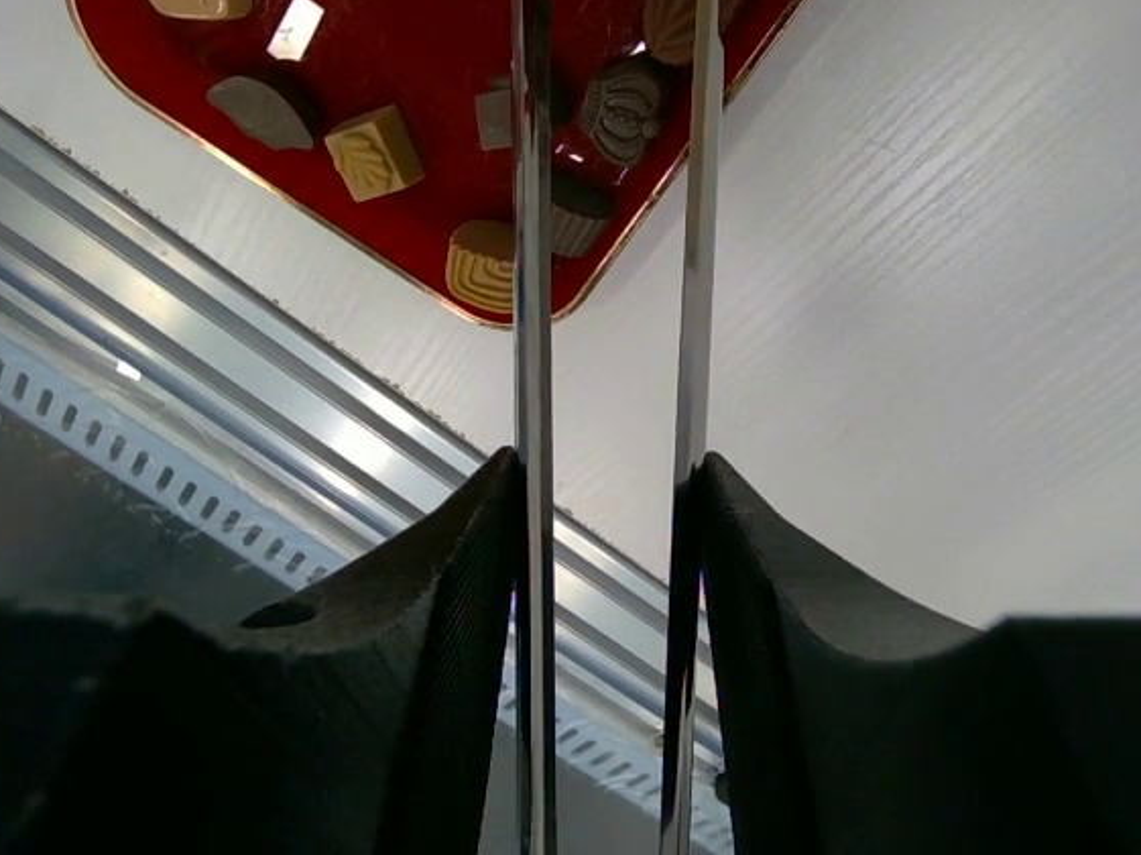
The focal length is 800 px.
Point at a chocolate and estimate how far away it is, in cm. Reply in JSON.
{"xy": [627, 92], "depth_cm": 20.6}
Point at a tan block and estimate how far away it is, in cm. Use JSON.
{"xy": [373, 153], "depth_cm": 22.6}
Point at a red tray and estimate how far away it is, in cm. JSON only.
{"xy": [413, 29], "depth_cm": 22.1}
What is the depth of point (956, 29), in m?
0.200
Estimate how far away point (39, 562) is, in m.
0.384
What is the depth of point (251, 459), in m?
0.324
